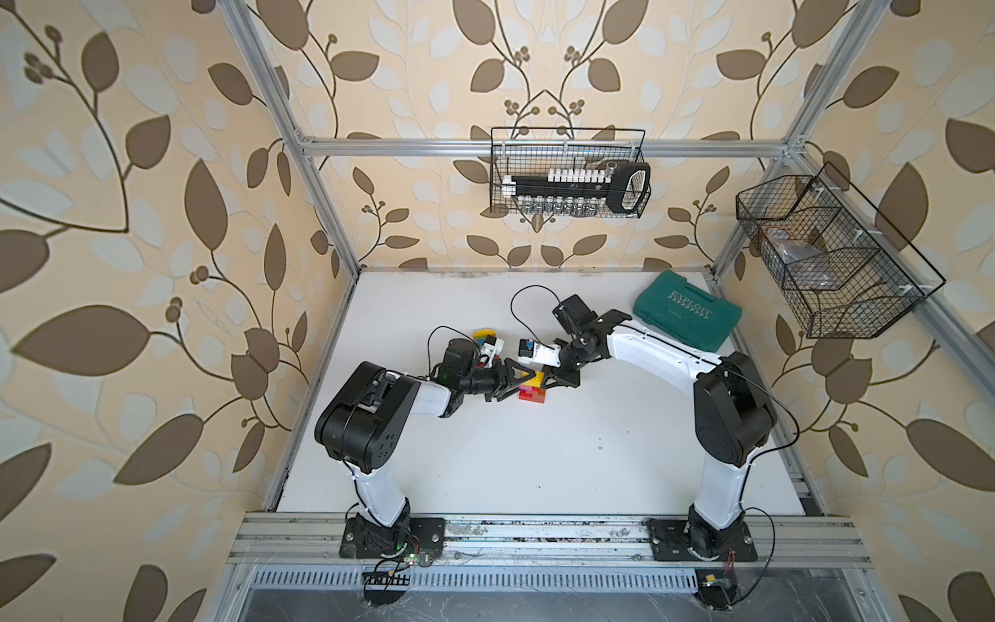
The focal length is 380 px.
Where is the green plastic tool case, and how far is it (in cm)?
(668, 303), 108.4 cm
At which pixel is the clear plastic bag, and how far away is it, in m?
(787, 250), 0.739 m
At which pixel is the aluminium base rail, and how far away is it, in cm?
(273, 553), 74.1 cm
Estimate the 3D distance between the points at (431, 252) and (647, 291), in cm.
67.0
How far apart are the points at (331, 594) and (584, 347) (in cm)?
65.1
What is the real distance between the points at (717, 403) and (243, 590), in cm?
88.6
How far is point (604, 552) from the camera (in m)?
0.74
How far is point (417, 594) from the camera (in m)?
0.70
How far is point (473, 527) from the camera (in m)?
0.77
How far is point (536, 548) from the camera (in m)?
0.75
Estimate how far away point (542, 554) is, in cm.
74.5
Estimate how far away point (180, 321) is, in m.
0.63
